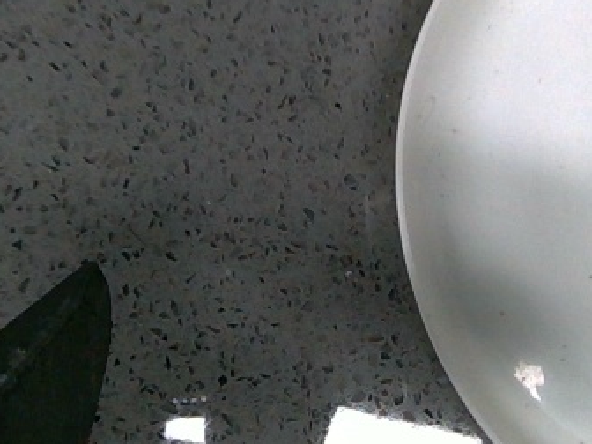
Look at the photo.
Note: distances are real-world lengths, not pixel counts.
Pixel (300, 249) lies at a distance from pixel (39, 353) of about 4 inches.
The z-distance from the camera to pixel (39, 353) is 3 inches.
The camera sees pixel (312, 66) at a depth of 7 inches.
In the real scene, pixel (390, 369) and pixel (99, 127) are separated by 4 inches, point to point.
